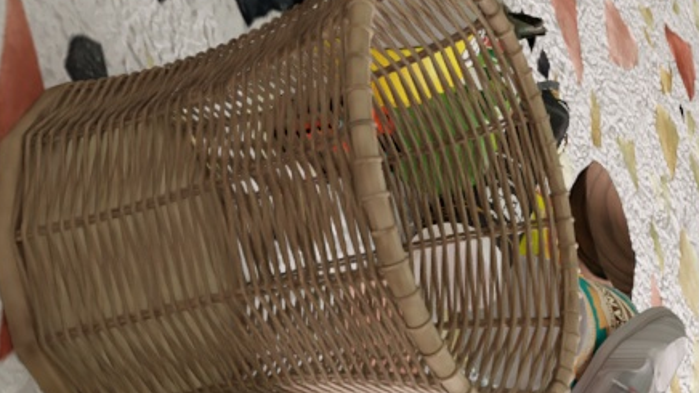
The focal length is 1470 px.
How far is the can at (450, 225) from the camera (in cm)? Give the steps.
Edges: (493, 158), (493, 300)
Physical size ~ 10.2 cm
Size in pixels = 300 - 158 = 142 px
Depth = focal length * physical size / size in pixels = 1470 * 10.2 / 142 = 105.6 cm
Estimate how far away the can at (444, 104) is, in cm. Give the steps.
Edges: (459, 39), (459, 193)
Physical size ~ 11.2 cm
Size in pixels = 193 - 39 = 154 px
Depth = focal length * physical size / size in pixels = 1470 * 11.2 / 154 = 106.9 cm
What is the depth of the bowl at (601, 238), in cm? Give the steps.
Edges: (597, 162), (625, 295)
Physical size ~ 11.5 cm
Size in pixels = sqrt((625 - 597)**2 + (295 - 162)**2) = 136 px
Depth = focal length * physical size / size in pixels = 1470 * 11.5 / 136 = 124.3 cm
